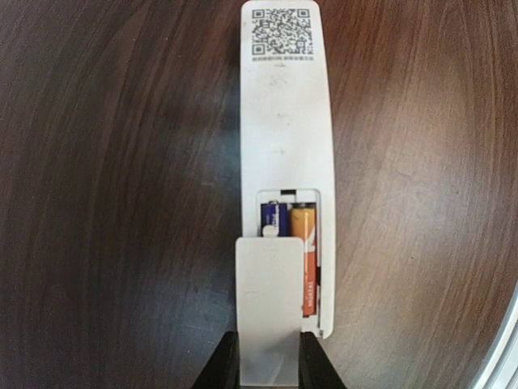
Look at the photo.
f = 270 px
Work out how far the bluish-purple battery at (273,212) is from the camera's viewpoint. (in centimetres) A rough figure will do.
10 cm.
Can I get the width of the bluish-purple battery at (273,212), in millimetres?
10 mm.
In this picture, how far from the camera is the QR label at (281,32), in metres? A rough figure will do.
0.10 m.
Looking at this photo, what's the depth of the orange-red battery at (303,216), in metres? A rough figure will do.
0.10 m.
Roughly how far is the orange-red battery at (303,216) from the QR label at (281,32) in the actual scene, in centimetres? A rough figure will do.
8 cm.
